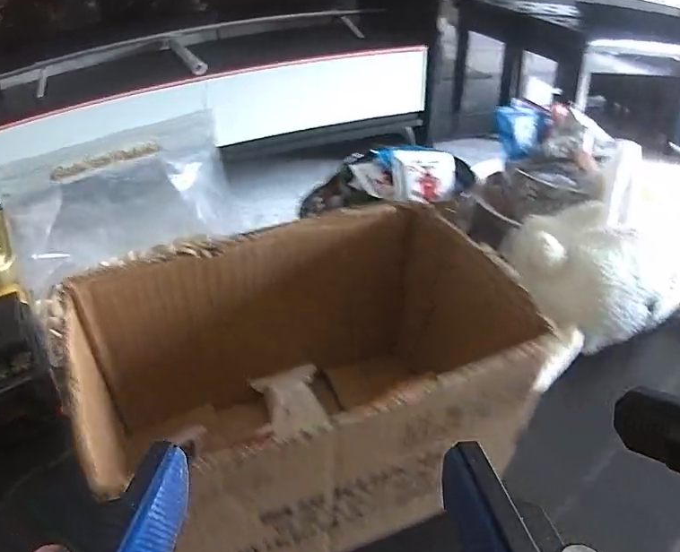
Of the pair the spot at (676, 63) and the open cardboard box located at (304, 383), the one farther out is the spot at (676, 63).
